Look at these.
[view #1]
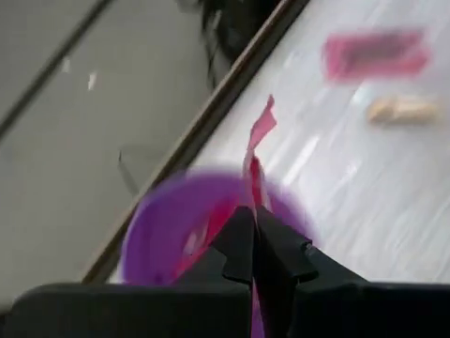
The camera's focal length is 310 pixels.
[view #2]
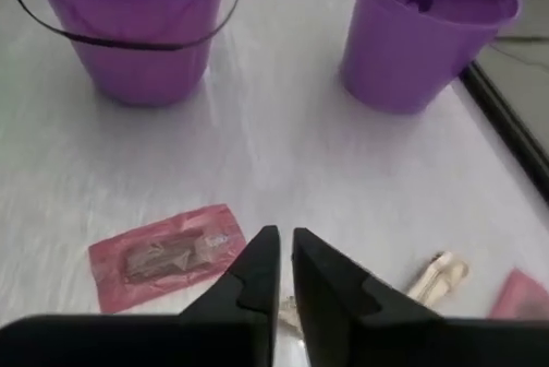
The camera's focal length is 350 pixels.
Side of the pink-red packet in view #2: left.
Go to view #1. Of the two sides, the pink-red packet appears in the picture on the right.
